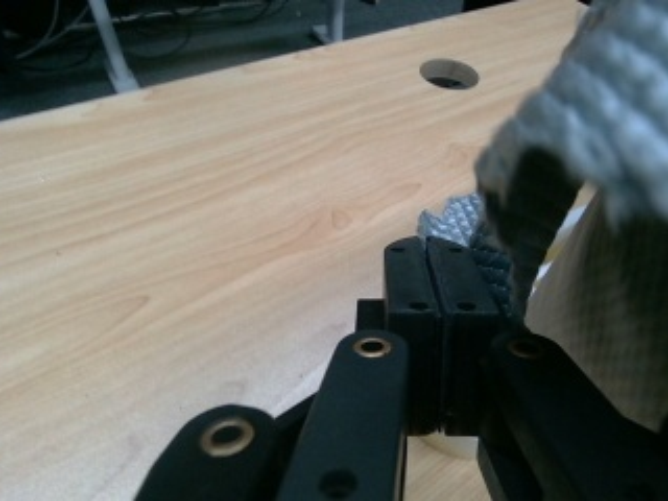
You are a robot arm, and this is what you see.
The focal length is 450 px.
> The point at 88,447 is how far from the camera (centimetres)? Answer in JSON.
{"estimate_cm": 17}
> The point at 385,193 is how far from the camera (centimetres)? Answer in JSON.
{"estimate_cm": 27}
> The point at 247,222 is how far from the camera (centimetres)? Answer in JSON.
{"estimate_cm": 25}
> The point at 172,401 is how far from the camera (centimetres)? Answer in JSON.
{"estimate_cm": 18}
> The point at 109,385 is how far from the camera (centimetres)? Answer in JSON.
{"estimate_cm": 19}
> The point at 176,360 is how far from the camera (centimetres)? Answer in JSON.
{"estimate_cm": 20}
